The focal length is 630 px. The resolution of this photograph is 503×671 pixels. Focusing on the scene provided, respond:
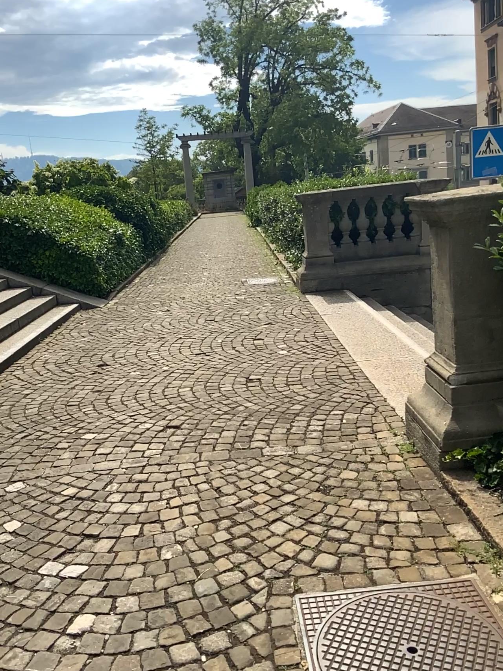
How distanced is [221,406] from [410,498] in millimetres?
1750

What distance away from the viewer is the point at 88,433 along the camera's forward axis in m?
4.29

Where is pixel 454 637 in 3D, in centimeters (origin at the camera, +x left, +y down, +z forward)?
(-67, 100, 213)

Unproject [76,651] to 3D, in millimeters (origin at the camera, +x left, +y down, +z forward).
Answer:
(603, 1090, 2188)

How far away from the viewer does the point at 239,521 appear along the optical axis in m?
2.97

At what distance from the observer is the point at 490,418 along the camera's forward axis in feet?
10.7

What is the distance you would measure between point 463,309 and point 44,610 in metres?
2.36

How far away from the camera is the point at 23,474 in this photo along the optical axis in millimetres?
3726

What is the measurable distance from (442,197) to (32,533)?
2.58 meters

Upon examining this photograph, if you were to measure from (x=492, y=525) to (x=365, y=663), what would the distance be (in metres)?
0.95

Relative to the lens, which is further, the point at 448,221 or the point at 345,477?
the point at 345,477

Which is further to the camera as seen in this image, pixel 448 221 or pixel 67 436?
pixel 67 436

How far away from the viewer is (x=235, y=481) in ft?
11.1

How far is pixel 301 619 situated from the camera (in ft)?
7.30

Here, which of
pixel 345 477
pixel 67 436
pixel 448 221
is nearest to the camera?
pixel 448 221

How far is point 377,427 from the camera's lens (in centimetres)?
400

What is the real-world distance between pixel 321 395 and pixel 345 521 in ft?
5.71

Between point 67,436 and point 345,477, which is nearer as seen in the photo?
point 345,477

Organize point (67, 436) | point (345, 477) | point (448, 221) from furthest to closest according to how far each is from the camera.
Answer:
point (67, 436) > point (345, 477) > point (448, 221)

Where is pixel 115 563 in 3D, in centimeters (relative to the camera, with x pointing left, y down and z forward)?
(59, 98, 271)

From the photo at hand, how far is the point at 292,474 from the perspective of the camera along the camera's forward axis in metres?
3.42

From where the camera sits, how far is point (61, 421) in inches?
183

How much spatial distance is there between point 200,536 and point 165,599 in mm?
449
